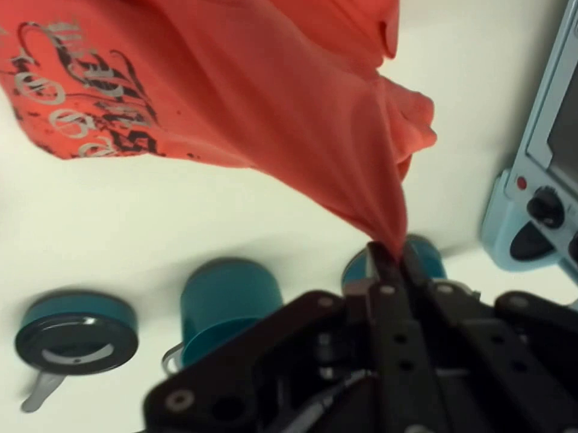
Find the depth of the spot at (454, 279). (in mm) 582mm
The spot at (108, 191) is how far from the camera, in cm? 37.8cm
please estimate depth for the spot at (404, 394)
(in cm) 7.9cm
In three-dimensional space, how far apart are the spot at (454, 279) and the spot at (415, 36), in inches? 13.8in
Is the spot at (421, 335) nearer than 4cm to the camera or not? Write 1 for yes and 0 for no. 0
